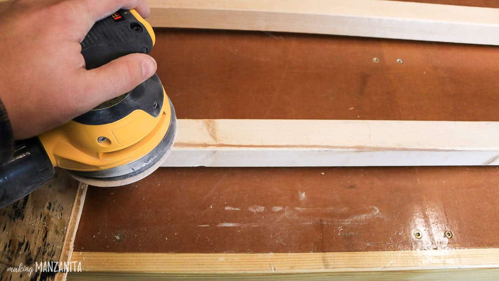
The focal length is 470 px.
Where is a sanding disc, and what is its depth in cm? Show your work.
Position in the image: (135, 166)
Endpoints: (90, 185), (176, 134)
Apparent size = √((176 − 90)² + (185 − 134)²) = 100 px
Physical size ≈ 10.3 cm
Distance from the camera = focal length × physical size ÷ apparent size = 470 × 10.3 ÷ 100 = 48.4 cm
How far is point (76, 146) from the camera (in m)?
0.442
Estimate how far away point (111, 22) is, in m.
0.428
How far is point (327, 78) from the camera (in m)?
0.687
